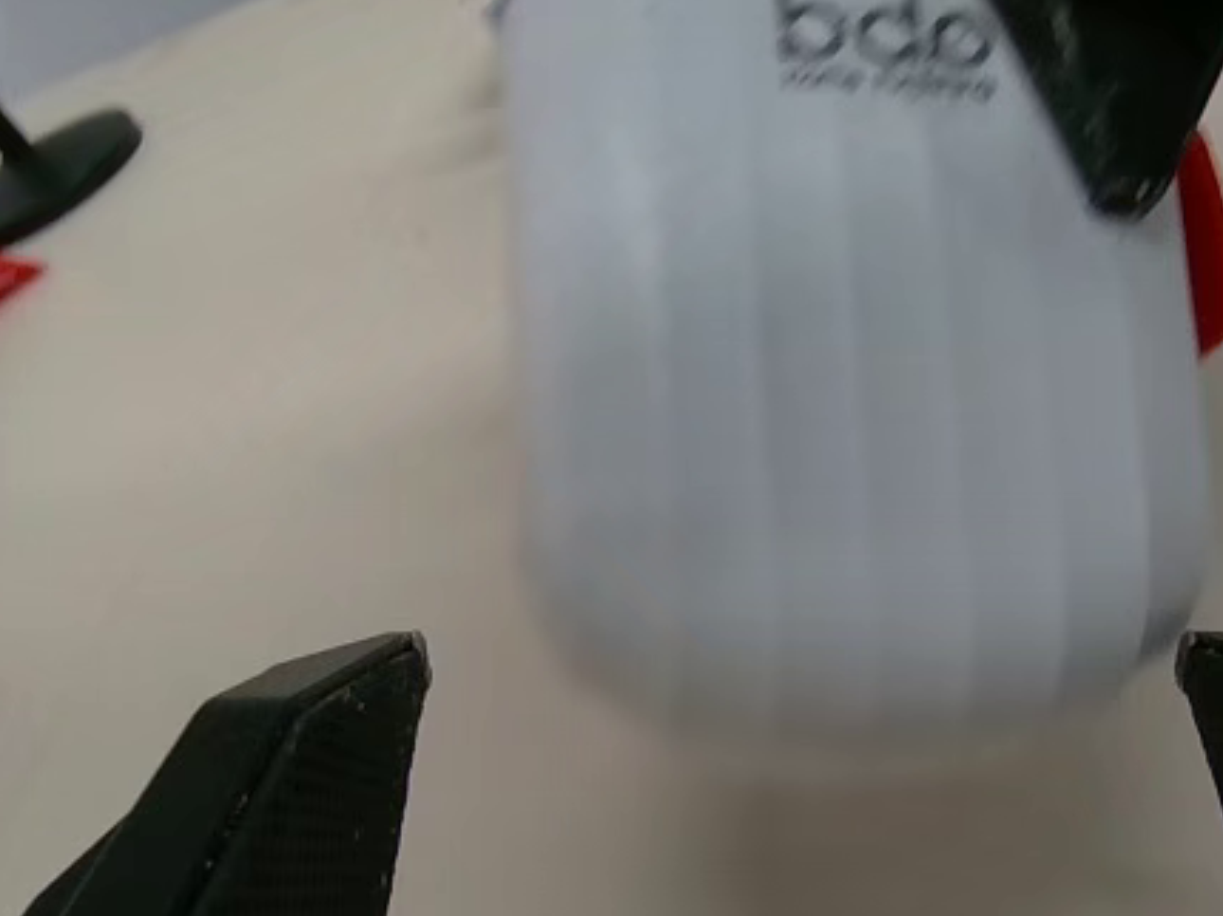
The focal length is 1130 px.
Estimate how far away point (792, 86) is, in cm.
9.9
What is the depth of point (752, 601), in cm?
9.5
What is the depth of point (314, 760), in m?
0.08
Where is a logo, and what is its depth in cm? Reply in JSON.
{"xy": [894, 52], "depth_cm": 10.0}
